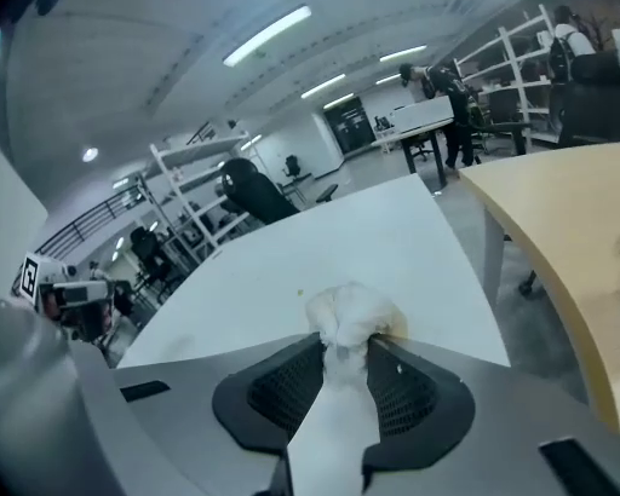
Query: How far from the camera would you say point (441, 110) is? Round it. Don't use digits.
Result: one hundred twenty-five centimetres
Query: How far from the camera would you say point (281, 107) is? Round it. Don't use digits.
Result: four hundred forty-nine centimetres
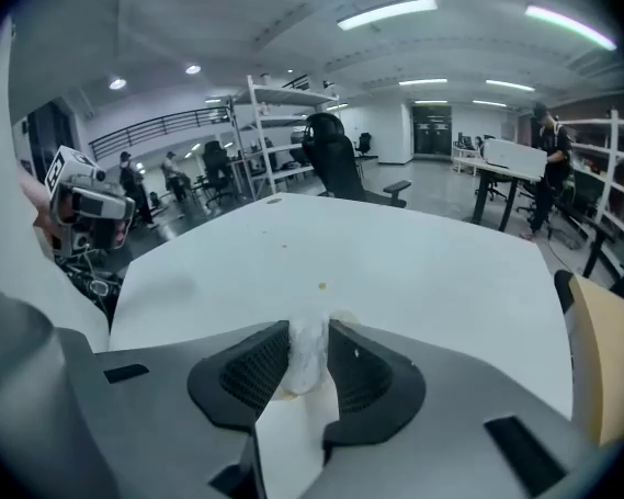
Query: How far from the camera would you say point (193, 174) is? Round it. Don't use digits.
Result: three hundred fifty-three centimetres
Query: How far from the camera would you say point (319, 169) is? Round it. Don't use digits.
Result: one hundred two centimetres
